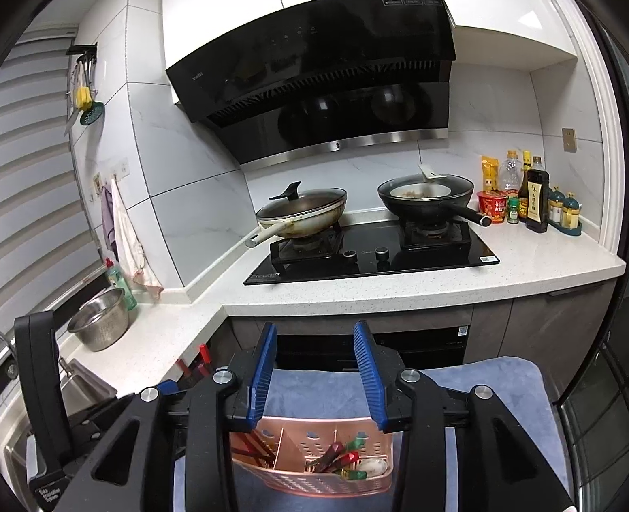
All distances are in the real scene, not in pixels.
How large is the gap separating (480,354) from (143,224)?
1.08 meters

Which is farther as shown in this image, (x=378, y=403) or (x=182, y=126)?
(x=182, y=126)

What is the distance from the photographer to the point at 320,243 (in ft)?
2.86

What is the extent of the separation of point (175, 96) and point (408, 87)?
0.81 m

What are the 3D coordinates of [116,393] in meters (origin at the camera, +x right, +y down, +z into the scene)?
(-0.463, 0.312, 0.378)

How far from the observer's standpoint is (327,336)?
0.66 m

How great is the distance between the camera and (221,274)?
2.895ft

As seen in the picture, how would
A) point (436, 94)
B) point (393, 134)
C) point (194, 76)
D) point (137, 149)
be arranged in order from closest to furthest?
point (137, 149) < point (194, 76) < point (436, 94) < point (393, 134)

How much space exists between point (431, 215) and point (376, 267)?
8.88 inches

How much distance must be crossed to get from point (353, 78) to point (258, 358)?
850 mm

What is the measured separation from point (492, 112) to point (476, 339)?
913mm

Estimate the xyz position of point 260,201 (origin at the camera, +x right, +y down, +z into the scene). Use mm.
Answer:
(-260, -261, 1171)

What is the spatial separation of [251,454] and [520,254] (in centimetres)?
79.4

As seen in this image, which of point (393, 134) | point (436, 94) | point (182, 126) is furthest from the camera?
point (393, 134)

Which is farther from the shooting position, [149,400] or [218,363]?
[218,363]

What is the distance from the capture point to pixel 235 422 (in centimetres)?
6.3

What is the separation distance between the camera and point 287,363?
29.32 inches

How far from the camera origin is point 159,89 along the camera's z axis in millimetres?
587

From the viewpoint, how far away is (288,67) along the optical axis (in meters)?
0.58

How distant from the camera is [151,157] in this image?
59.9 cm

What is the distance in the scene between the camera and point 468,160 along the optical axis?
2.813ft

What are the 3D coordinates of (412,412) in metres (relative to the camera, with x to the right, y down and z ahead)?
(0.030, 0.048, 0.062)

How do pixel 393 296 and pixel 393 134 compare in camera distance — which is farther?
pixel 393 134
